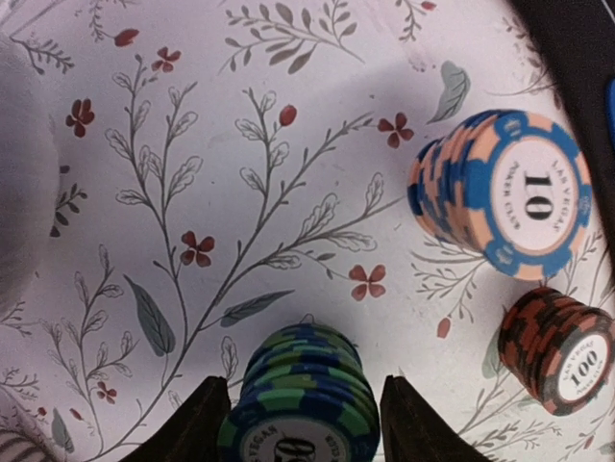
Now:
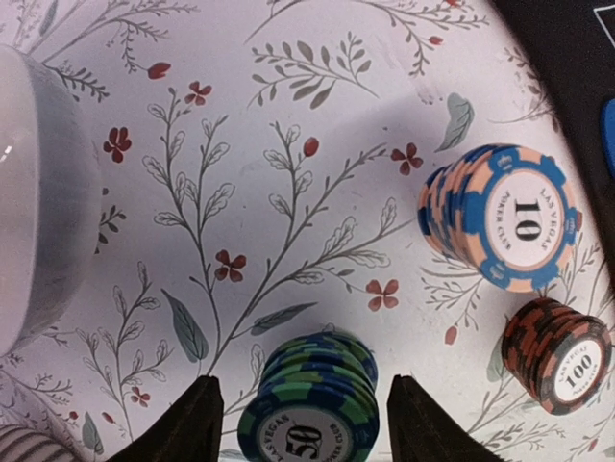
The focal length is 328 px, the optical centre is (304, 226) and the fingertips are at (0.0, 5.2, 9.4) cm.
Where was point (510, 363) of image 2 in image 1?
[508, 358]
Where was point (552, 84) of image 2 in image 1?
[553, 57]
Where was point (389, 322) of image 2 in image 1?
[375, 313]
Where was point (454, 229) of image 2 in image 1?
[452, 205]
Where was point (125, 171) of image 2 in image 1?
[87, 146]
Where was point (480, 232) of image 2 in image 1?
[486, 208]
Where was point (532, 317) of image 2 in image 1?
[533, 308]
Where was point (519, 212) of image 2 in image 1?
[529, 186]
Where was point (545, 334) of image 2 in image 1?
[548, 328]
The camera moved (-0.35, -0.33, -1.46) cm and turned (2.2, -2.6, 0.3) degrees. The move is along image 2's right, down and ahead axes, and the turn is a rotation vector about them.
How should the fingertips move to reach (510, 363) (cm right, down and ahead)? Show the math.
In image 1: (508, 358)
Lens distortion: too large to triangulate
Depth ~ 11.4 cm
Right of the camera ~ 8.9 cm
Down from the camera ~ 5.9 cm
From the fingertips = (right, down, depth) - fingertips = (8.9, 5.9, 11.4) - (0.0, 5.2, 9.4) = (8.9, 0.7, 2.0) cm
Is that point where the fingertips would close? no
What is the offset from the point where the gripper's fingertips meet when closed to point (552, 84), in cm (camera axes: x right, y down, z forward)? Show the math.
In image 1: (553, 57)
Lens distortion: too large to triangulate
Depth ~ 10.9 cm
Right of the camera ~ 11.1 cm
Down from the camera ~ -6.4 cm
From the fingertips = (right, down, depth) - fingertips = (11.1, -6.4, 10.9) - (0.0, 5.2, 9.4) = (11.1, -11.6, 1.5) cm
Is that point where the fingertips would close? no
